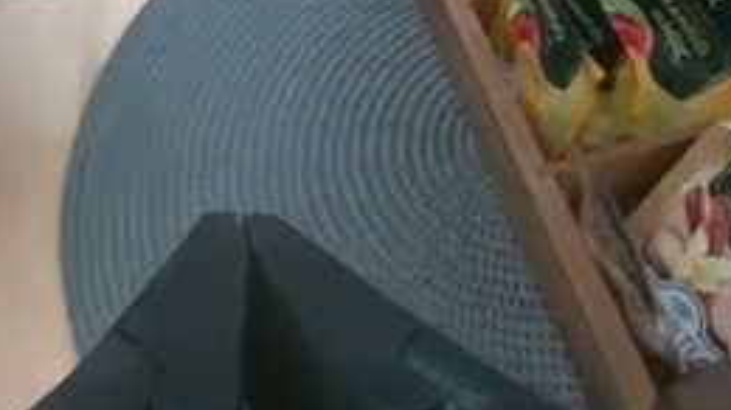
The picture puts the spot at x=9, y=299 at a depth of 35 centimetres.
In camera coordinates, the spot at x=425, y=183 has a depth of 35 centimetres.
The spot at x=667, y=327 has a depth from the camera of 27 centimetres.
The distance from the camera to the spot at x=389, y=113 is 37 centimetres.
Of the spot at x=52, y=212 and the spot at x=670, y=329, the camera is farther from the spot at x=52, y=212.
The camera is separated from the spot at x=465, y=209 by 35 centimetres.
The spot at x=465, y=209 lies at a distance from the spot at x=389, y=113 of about 5 centimetres.
